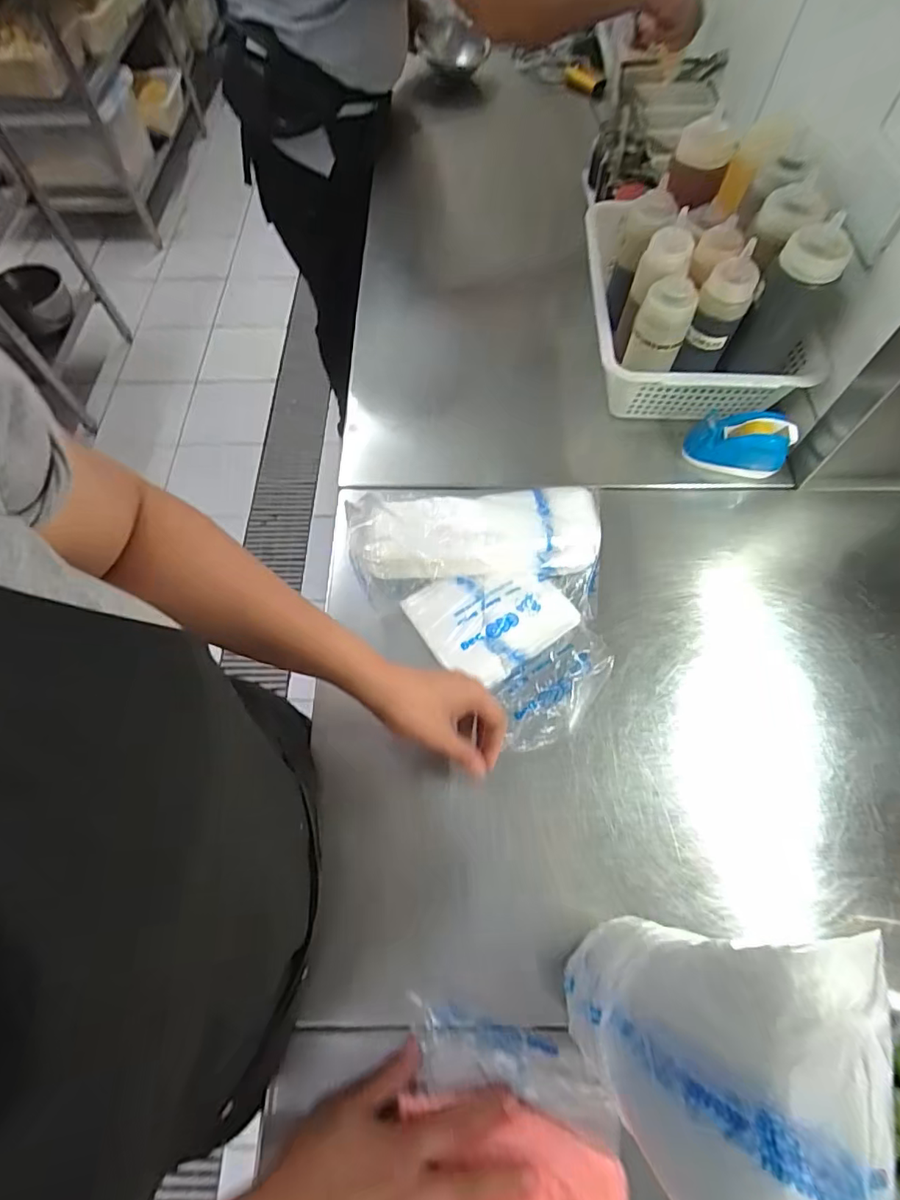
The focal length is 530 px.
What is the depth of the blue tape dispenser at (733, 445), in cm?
66.3
